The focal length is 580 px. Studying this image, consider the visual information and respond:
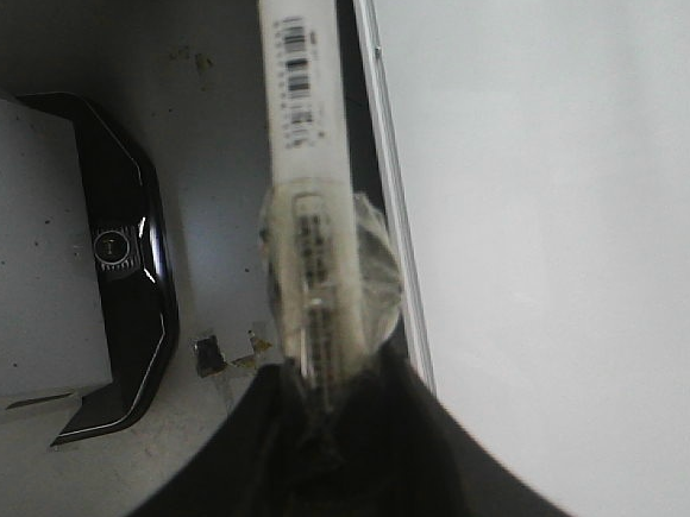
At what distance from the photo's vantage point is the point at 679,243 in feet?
0.965

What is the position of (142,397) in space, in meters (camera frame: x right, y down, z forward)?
(-0.325, 0.222, 0.936)

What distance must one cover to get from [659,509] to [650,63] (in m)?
0.225

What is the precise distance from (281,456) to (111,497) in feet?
3.515

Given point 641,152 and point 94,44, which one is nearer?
point 641,152

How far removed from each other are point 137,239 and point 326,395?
0.875m

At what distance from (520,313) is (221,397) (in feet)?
2.616

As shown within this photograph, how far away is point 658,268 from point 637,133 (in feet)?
0.226

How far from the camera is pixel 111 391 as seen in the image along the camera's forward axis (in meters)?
0.887

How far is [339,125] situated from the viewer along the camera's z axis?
0.361 ft

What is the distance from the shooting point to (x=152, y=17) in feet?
3.490

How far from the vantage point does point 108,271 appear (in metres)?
0.861

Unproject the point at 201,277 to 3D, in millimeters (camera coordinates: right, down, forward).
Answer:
(-260, 34, 1055)

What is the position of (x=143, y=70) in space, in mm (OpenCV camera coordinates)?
(-366, -341, 1052)

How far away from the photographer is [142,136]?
1.048m

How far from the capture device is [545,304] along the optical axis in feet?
1.135

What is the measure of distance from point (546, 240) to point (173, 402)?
849mm

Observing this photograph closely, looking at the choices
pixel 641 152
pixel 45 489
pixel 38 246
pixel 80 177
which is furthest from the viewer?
pixel 45 489

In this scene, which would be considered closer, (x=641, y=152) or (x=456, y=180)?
(x=641, y=152)

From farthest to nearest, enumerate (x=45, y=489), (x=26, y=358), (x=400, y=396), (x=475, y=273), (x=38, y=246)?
(x=45, y=489)
(x=38, y=246)
(x=26, y=358)
(x=475, y=273)
(x=400, y=396)

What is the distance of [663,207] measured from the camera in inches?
11.74

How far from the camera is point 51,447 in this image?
97.9 centimetres

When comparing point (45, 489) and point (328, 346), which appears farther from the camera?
point (45, 489)
